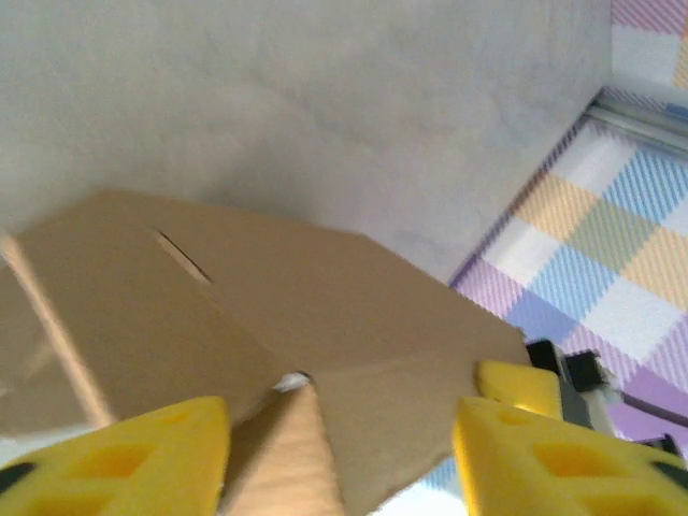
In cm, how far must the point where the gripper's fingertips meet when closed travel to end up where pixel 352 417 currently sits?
3.0

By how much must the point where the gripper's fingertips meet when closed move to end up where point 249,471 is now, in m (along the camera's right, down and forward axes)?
(-0.023, 0.018, 0.012)

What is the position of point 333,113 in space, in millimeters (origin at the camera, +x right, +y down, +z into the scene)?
(-3, -111, 319)

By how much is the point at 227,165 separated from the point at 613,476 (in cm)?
27.1

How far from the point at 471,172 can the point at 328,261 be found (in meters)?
0.325

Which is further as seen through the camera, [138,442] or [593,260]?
[593,260]

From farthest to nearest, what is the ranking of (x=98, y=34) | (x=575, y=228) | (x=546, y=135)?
1. (x=575, y=228)
2. (x=546, y=135)
3. (x=98, y=34)

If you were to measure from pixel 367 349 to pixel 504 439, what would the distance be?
0.079m

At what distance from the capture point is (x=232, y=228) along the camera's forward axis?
0.225 m

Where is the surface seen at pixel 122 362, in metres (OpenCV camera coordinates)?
(-0.061, 0.029, 0.118)

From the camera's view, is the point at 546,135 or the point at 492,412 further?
the point at 546,135

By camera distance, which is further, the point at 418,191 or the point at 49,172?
the point at 418,191

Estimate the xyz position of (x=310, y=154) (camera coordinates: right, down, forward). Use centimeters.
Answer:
(-2.2, -8.1, 32.7)

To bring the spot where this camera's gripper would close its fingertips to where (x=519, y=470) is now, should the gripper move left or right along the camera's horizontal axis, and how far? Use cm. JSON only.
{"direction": "right", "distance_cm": 2.6}

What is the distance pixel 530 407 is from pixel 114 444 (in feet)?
0.522

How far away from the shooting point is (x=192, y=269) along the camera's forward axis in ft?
0.526

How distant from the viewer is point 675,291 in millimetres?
556

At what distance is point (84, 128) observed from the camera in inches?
8.64

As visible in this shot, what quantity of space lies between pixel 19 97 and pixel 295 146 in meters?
0.167

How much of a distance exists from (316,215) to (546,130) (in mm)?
384

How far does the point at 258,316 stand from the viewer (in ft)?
0.460

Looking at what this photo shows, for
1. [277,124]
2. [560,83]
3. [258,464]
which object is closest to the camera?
[258,464]

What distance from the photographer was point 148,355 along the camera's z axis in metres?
0.120

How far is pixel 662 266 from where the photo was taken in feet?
1.873

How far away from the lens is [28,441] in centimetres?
29.4

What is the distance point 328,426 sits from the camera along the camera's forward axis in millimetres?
113

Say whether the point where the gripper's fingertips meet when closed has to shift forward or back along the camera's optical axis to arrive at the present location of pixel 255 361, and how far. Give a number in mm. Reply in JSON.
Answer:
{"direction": "forward", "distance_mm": 26}
